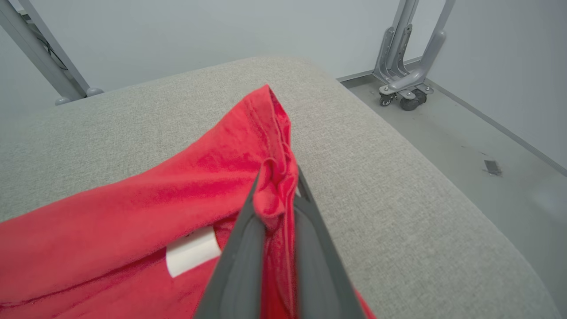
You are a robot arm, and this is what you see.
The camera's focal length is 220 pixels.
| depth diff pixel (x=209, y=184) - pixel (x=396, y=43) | -63 cm |
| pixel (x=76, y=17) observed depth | 45 cm |
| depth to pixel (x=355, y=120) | 26 cm |
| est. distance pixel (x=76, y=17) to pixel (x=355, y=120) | 62 cm |
